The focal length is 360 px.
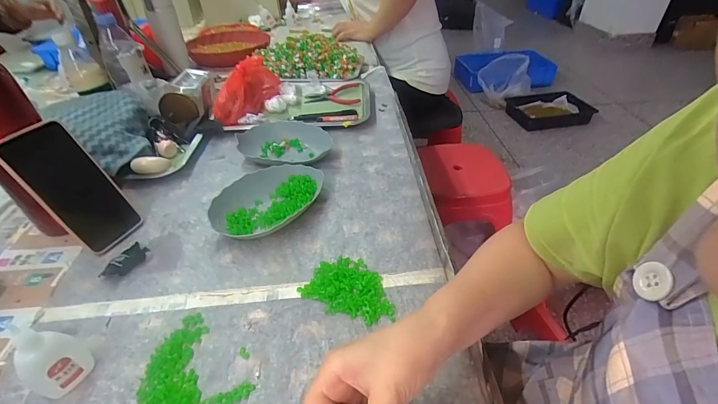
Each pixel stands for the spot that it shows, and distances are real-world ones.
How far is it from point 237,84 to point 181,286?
1.420 ft

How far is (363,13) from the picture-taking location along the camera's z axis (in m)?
1.073

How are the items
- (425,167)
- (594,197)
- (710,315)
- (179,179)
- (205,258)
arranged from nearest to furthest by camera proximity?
1. (710,315)
2. (594,197)
3. (205,258)
4. (179,179)
5. (425,167)

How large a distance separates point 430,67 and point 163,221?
90.8 centimetres

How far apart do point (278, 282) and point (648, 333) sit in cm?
33.7

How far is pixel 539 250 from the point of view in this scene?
1.120 ft

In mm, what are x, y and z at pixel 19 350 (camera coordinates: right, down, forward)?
(-279, 122, 293)

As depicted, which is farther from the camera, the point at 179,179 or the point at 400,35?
the point at 400,35

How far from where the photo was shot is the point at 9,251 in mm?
468

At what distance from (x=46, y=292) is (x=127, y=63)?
44.8 centimetres

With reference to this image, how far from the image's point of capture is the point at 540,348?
0.471 metres

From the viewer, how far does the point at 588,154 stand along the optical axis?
70.56 inches

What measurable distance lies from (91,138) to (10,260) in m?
0.197

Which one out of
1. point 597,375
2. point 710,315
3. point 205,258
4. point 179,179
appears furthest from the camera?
point 179,179

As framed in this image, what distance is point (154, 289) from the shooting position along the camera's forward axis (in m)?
0.417

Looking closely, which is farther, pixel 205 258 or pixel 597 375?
pixel 205 258

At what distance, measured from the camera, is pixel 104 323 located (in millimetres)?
384

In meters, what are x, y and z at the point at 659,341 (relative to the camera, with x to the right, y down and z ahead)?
(0.174, 0.081, 0.206)

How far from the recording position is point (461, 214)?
0.985 m

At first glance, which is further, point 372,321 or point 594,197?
point 372,321

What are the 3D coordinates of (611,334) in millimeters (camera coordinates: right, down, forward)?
(179, 94, 253)

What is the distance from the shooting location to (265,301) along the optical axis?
1.307 ft

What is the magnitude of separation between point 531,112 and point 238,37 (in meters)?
1.618
